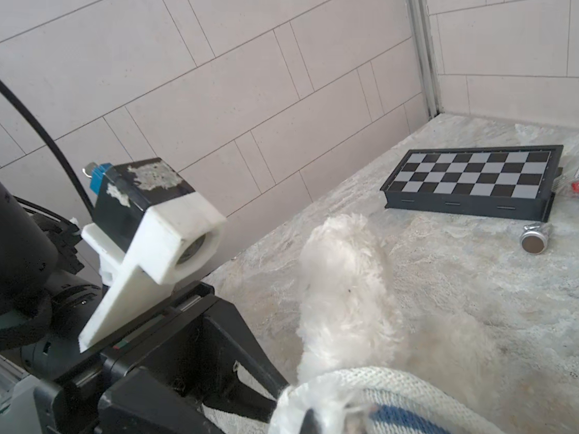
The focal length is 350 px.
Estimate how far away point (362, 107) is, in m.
0.801
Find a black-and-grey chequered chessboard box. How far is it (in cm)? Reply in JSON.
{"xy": [479, 180], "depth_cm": 52.1}
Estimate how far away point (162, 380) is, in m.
0.187
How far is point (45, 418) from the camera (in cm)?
15.2
